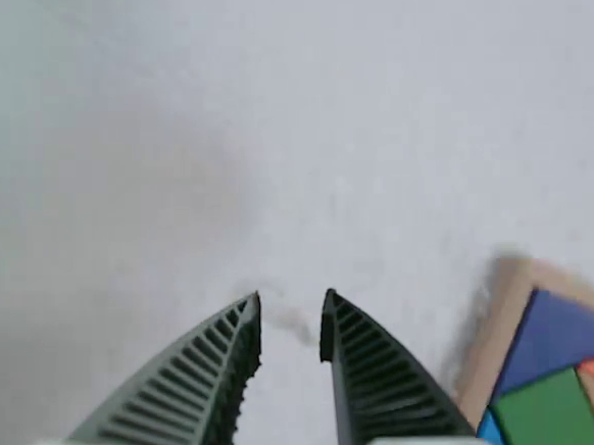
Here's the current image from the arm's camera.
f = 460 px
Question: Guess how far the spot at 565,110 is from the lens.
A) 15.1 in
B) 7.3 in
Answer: B

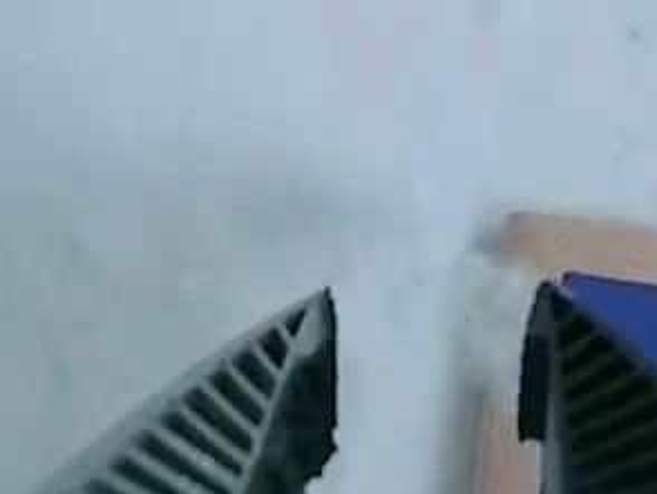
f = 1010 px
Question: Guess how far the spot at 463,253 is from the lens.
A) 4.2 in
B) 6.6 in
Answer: B

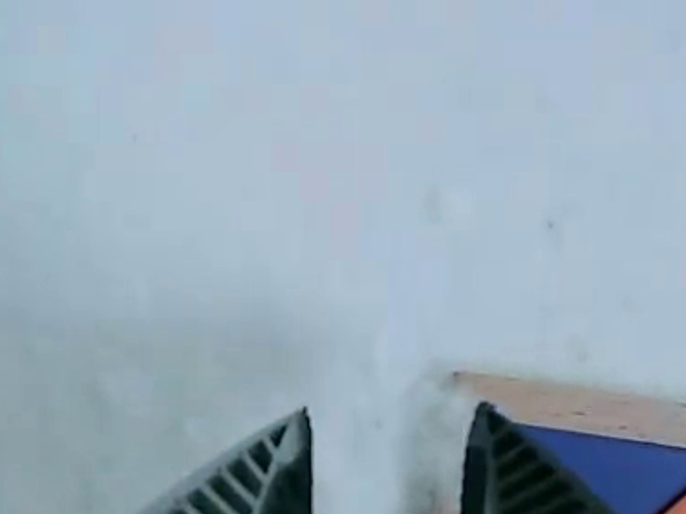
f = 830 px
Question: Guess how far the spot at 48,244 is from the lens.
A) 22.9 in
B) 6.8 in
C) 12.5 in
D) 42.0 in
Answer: B

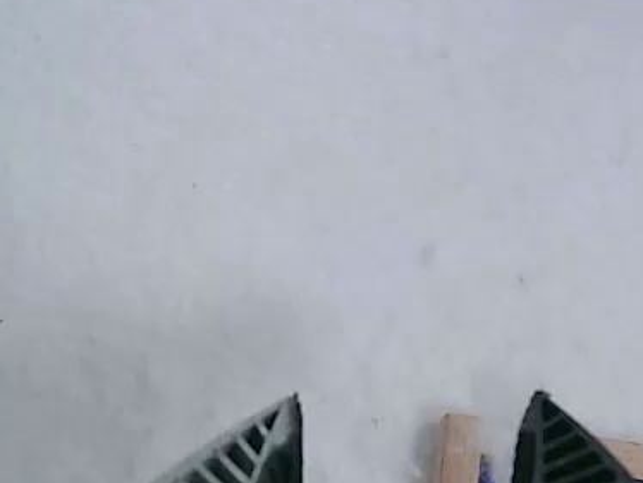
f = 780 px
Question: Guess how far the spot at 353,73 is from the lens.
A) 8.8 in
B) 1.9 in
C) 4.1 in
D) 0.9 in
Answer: A

